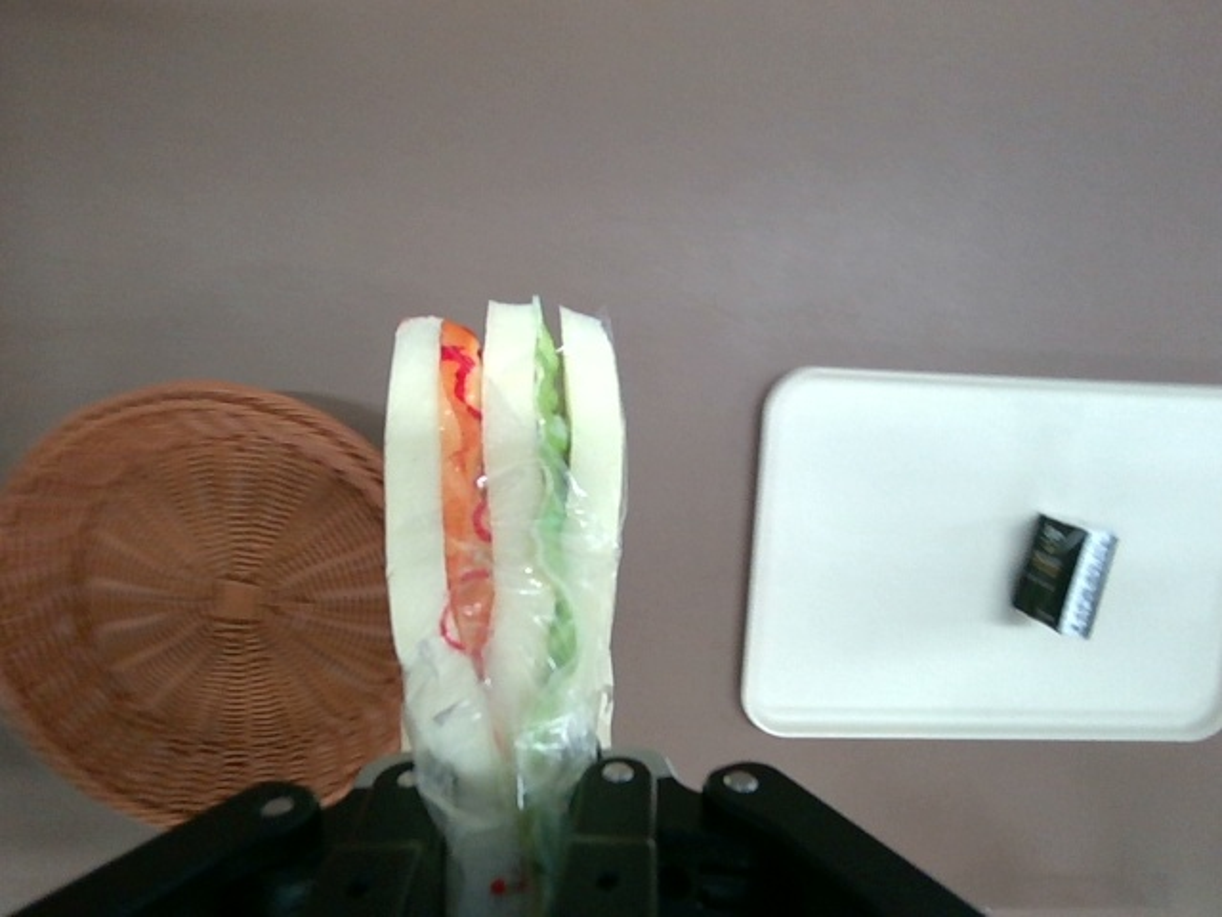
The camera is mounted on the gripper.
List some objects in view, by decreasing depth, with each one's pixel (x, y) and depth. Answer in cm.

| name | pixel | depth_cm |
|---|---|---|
| white tray | [894, 512] | 52.4 |
| small black box | [1062, 577] | 50.1 |
| brown wicker basket | [193, 597] | 49.0 |

